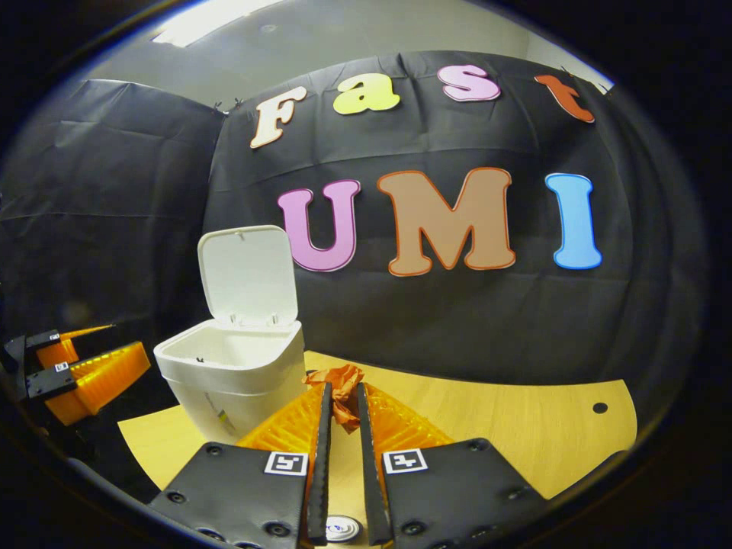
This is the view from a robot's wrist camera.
### So how far away from us is the white garbage bin at [238, 382] in this picture, in cm? Roughly is fine. Leave out the unit.
22

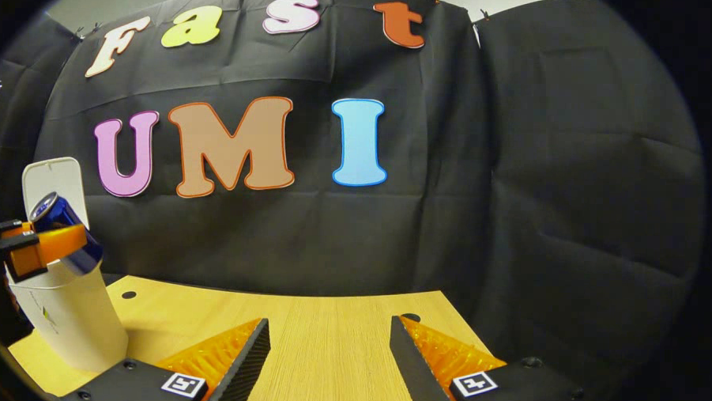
### So how far away from us is the spot at pixel [385, 221] in this picture, in cm? Roughly is fine. Leave out the unit.
76

